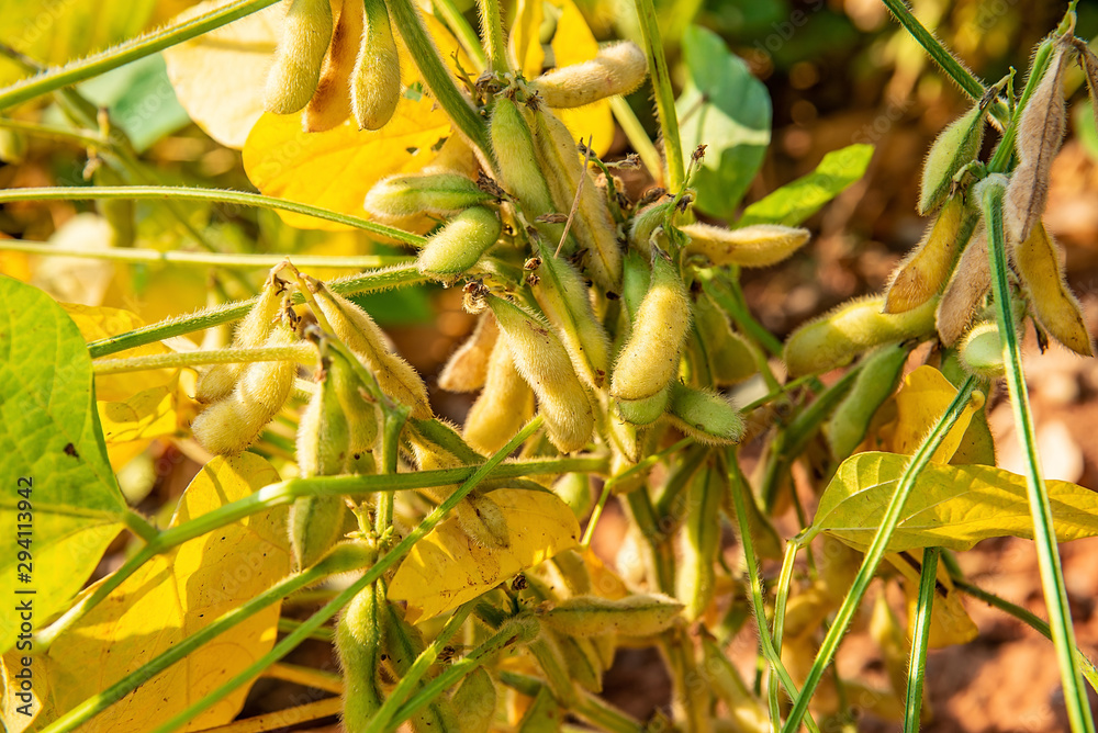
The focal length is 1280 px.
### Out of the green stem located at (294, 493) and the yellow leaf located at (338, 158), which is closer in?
The green stem.

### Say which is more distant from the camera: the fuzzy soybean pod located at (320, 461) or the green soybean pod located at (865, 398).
The green soybean pod.

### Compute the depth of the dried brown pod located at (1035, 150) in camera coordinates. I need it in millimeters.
~283 millimeters.

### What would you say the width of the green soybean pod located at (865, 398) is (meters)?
~0.01 meters.

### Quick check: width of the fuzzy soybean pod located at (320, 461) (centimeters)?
~1 centimeter.

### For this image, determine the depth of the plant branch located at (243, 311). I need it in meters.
~0.31 meters.

